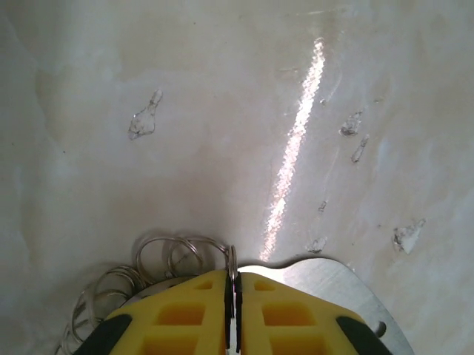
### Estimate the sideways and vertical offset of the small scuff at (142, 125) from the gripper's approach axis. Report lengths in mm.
28 mm left, then 48 mm up.

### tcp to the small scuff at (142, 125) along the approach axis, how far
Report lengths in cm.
1.8 cm.

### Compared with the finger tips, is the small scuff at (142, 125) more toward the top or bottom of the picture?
Top.

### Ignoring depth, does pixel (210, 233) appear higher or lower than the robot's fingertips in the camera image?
Higher.

